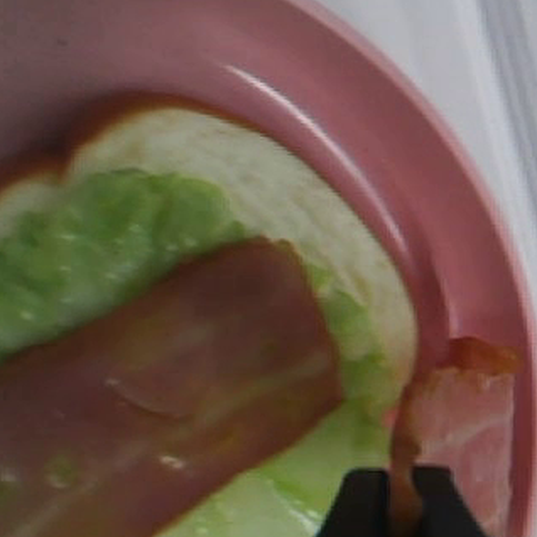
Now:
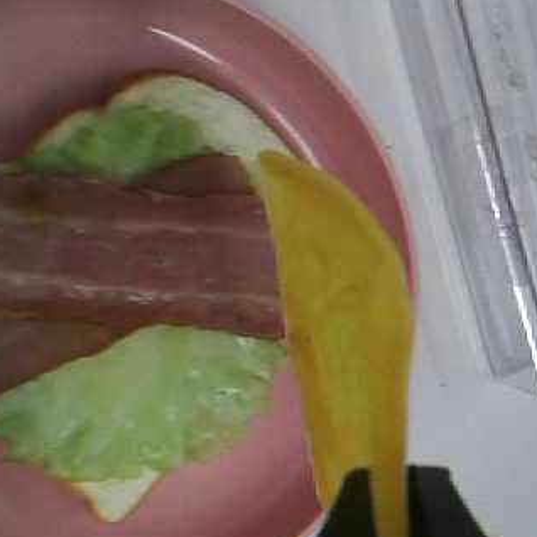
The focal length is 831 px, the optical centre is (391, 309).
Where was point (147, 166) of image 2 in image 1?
[145, 268]
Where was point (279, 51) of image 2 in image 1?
[342, 62]
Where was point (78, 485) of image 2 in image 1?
out of view
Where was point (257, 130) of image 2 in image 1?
[308, 190]
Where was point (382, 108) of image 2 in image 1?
[466, 131]
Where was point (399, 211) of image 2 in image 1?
[516, 298]
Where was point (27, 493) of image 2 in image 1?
out of view
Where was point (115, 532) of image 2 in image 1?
out of view
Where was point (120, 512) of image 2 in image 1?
out of view
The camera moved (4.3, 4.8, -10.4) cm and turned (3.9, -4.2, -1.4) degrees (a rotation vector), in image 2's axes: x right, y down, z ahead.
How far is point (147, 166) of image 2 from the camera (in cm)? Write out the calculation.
Same point in image 1: (145, 268)
Lens distortion: small
With the camera's turn undone = (145, 268) rotated by (-3.9, 4.2, 1.4) degrees = (211, 320)
Disparity in y = 320 − 166 = 154 px
Pixels from centre = 320 − 309 = 11 px
Depth = (focal length × move down − pixels from centre × move ahead) ÷ disparity = (831 × 4.8 − 11 × (-10.4)) ÷ 154 = (3988.8 − (-114.4)) ÷ 154 = 4103.2 ÷ 154 = 26.6 cm
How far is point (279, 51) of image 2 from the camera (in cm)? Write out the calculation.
Same point in image 1: (342, 62)
Lens distortion: small
With the camera's turn undone = (342, 62) rotated by (-3.9, 4.2, 1.4) degrees = (409, 122)
Disparity in x = 409 − 279 = 130 px
Pixels from centre = 409 − 391 = 18 px
Depth = (focal length × move right − pixels from centre × move ahead) ÷ disparity = (831 × 4.3 − 18 × (-10.4)) ÷ 130 = (3573.3 − (-187.2)) ÷ 130 = 3760.5 ÷ 130 = 28.9 cm
